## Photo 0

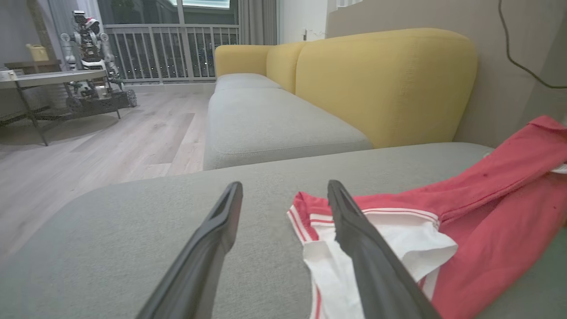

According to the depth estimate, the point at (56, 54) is 2.18 m from the camera.
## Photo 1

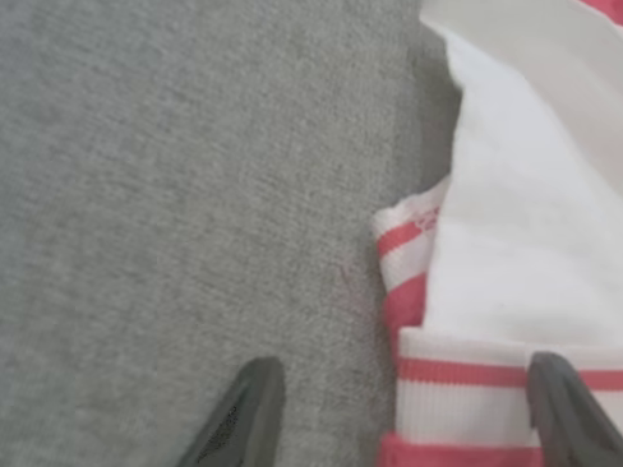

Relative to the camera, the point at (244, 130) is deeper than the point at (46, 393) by 0.04 m.
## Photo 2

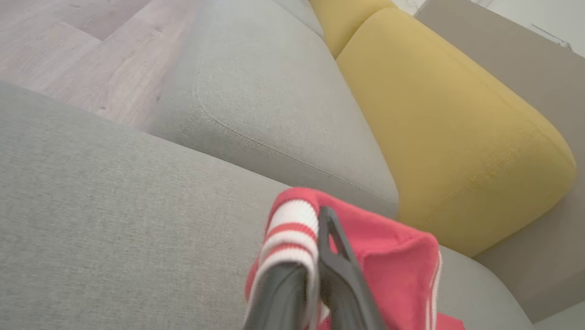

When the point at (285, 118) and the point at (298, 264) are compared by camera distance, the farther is the point at (285, 118).
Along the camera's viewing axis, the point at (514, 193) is 0.65 m out.
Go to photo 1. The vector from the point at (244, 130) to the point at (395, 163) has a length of 0.03 m.
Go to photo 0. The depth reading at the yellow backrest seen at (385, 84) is 0.71 m.
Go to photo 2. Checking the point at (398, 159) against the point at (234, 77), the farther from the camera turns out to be the point at (398, 159).
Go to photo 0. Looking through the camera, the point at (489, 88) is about 0.66 m away.
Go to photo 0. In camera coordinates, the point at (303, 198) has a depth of 0.30 m.
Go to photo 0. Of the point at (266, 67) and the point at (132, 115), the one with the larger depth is the point at (266, 67).
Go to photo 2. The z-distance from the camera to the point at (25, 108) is 0.28 m.
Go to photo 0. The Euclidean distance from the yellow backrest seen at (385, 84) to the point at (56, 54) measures 3.29 m.
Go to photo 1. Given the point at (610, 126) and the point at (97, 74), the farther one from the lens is the point at (610, 126).
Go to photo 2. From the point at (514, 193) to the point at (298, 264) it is 0.78 m.
